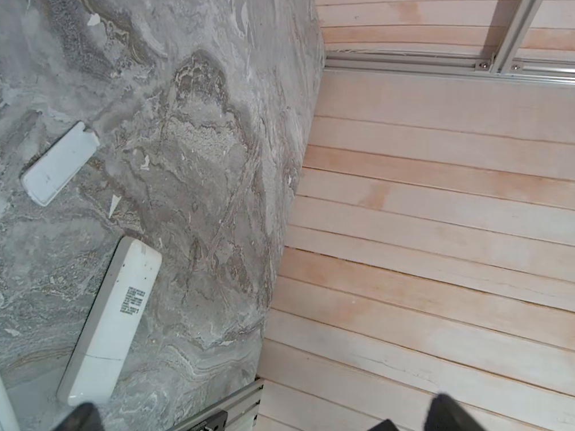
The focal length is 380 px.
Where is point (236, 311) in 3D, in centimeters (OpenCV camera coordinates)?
(-8.6, 14.5, 62.2)

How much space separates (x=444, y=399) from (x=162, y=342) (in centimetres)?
38.4

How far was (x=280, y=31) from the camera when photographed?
1.953 ft

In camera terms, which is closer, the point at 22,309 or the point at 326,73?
the point at 22,309

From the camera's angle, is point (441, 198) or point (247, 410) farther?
point (441, 198)

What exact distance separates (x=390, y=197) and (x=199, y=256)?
1.747ft

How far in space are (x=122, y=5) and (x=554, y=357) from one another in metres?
0.88

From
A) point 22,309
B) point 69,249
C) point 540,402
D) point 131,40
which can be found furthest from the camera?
point 540,402

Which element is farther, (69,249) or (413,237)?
(413,237)

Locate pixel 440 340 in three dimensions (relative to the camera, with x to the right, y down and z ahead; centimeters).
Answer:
(30.6, 23.5, 80.5)

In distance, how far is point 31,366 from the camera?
0.860 ft

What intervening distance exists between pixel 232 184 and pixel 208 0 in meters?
0.22

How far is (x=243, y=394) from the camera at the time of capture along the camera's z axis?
728 mm

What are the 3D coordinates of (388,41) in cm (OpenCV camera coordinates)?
(22.6, -36.9, 86.9)

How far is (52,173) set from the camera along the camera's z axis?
24.6cm

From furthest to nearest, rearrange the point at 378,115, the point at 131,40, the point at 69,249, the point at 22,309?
the point at 378,115 → the point at 131,40 → the point at 69,249 → the point at 22,309

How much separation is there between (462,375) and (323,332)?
0.911 feet

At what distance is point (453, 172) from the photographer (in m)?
0.85

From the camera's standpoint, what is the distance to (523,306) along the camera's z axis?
0.78 m

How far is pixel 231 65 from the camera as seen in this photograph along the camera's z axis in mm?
463

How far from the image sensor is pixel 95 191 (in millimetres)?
289

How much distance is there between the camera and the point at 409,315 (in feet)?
2.71

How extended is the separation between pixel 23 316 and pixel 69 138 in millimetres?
117
